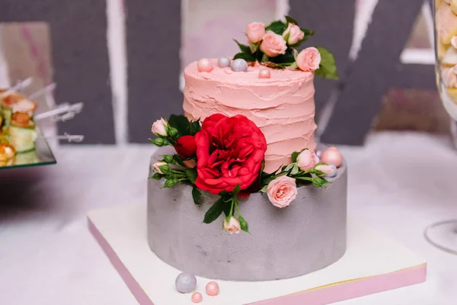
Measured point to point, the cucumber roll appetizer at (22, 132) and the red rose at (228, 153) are 0.34 m apart.
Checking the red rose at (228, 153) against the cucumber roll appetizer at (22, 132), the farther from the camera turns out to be the cucumber roll appetizer.
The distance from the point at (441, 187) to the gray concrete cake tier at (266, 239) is 0.42 m.
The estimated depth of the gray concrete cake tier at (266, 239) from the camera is 1.07 m.
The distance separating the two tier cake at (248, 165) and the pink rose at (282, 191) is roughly 0.04 m.
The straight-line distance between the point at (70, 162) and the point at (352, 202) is 0.42 m.
